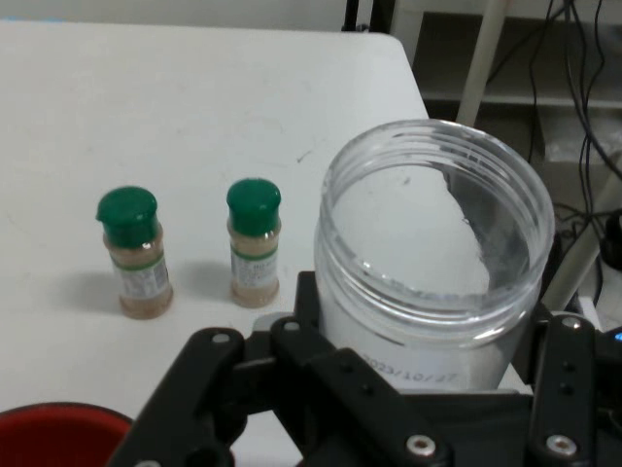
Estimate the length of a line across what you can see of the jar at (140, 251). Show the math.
Physical size ~ 3.3 cm
Edge pixels: (112, 259), (162, 245)
Apparent size = sqrt((162 - 112)**2 + (259 - 245)**2) = 52 px
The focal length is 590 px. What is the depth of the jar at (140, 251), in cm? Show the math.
Distance from the camera = focal length * physical size / apparent size = 590 * 3.3 / 52 = 37.4 cm
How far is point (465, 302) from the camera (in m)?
0.14
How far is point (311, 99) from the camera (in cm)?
64.6
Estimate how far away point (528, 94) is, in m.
1.26
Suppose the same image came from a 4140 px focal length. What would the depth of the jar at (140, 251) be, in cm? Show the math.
Distance from the camera = focal length * physical size / apparent size = 4140 * 3.3 / 52 = 262.7 cm
